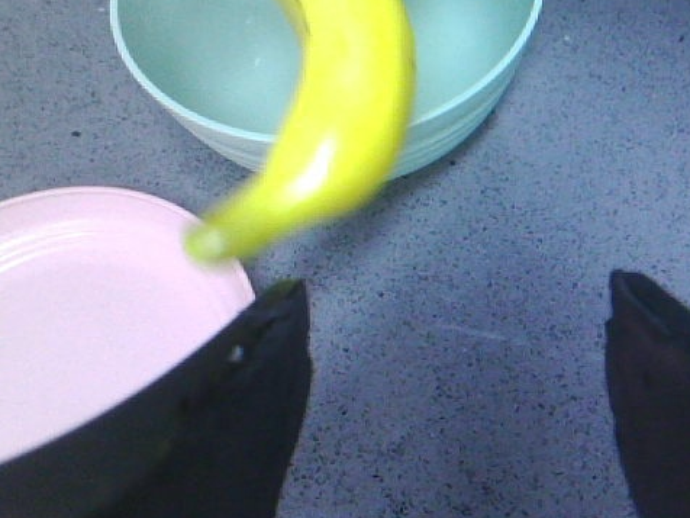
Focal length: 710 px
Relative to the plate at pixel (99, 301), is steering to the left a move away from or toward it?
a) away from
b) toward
b

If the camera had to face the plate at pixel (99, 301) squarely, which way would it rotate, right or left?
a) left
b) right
a

